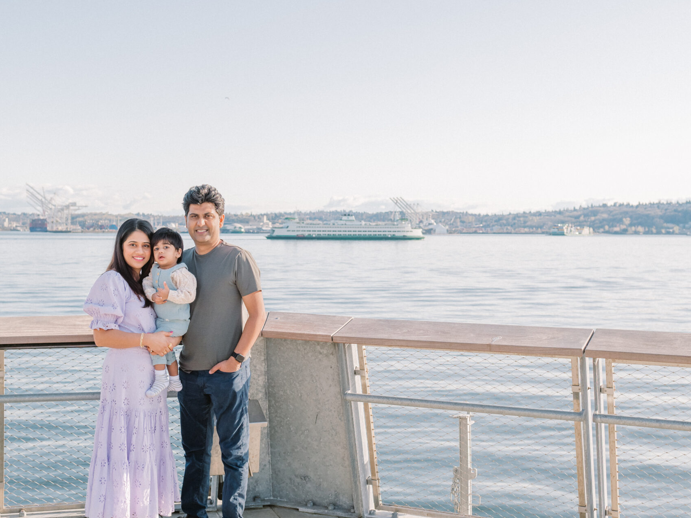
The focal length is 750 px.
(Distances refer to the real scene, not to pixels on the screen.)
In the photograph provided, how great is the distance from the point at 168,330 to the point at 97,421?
19.7 inches

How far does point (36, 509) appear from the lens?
151 inches

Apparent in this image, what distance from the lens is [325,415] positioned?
400cm

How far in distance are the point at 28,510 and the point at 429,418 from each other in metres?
8.96

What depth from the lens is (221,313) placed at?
11.2 feet

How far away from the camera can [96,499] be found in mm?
3301

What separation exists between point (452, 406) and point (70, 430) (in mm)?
8648

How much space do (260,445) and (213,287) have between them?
3.67 feet

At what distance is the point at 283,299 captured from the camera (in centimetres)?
3571

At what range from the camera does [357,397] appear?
12.6ft

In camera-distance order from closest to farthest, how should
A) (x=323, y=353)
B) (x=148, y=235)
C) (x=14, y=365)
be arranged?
(x=148, y=235) → (x=323, y=353) → (x=14, y=365)

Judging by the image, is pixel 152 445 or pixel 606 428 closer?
pixel 152 445

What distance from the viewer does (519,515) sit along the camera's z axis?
8301 mm

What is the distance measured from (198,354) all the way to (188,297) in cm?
32

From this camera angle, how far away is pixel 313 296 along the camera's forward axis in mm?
38768

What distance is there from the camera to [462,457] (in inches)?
188

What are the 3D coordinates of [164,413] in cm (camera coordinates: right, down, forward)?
(-84, 72, 342)

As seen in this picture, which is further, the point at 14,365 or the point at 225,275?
the point at 14,365

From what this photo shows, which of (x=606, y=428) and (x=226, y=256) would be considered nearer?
(x=226, y=256)

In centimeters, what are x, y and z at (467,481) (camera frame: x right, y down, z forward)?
(74, 136, 466)

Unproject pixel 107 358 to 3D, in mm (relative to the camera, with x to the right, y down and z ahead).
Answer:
(-1071, 447, 3305)

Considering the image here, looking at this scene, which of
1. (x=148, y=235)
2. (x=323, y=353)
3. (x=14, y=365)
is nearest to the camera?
(x=148, y=235)

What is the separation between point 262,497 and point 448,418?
8329 mm
